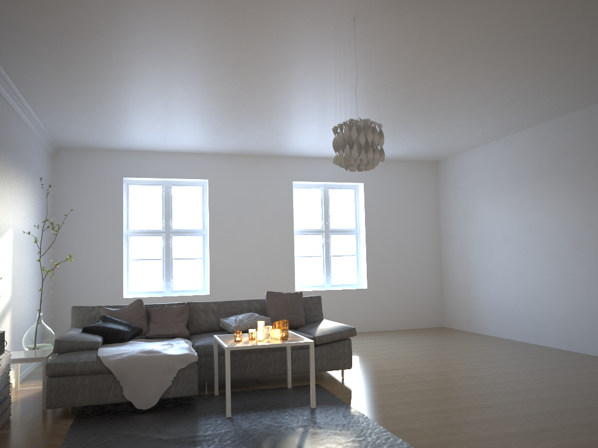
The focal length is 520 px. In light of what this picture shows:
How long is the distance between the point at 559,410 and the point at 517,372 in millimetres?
1316

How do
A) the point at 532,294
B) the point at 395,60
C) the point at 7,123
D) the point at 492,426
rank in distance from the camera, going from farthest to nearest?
the point at 532,294 > the point at 7,123 > the point at 395,60 > the point at 492,426

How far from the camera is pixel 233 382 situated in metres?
4.86

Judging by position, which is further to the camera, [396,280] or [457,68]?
[396,280]

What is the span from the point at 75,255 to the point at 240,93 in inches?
143

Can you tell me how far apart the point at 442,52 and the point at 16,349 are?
4859mm

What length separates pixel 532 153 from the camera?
6661mm

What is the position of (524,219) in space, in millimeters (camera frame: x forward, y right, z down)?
(6809, 2968, -173)

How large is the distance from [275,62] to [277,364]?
2644 millimetres

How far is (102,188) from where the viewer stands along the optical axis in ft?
23.9

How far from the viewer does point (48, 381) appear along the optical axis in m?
3.74

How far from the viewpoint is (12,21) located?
11.6 feet

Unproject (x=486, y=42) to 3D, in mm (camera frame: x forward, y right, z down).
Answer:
(4054, 1465, -1484)

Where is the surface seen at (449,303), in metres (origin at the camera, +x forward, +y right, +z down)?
(8.50, 2.48, 1.16)

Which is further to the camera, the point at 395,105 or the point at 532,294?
the point at 532,294

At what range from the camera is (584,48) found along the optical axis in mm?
4215

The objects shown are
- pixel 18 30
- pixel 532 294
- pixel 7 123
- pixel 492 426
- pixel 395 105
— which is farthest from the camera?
pixel 532 294

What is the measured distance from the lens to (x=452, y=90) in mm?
5147

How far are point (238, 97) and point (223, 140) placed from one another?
71.4 inches

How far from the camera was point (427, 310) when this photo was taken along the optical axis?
860 cm

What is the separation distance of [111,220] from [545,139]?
19.2ft

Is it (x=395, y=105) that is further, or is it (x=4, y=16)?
(x=395, y=105)

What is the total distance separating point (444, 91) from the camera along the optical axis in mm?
5195
